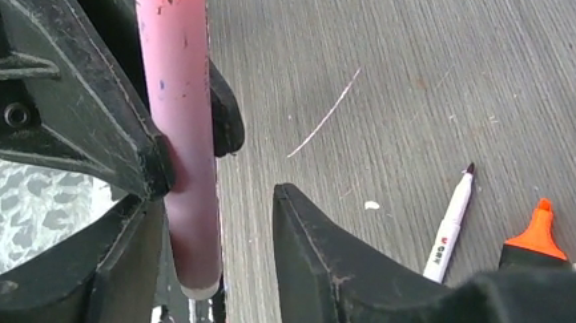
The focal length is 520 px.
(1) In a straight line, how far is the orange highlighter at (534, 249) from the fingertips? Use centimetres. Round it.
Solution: 18 cm
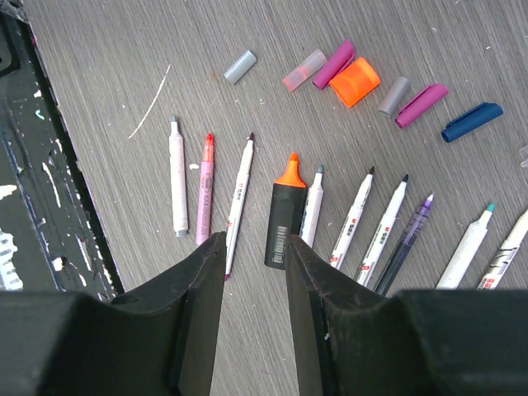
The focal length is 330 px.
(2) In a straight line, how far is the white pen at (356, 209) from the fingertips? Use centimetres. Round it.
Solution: 14 cm
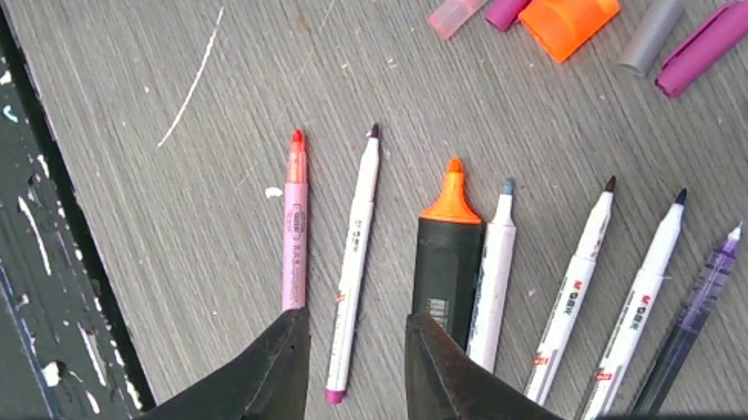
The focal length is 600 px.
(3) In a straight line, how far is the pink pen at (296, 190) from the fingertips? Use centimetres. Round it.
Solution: 15 cm
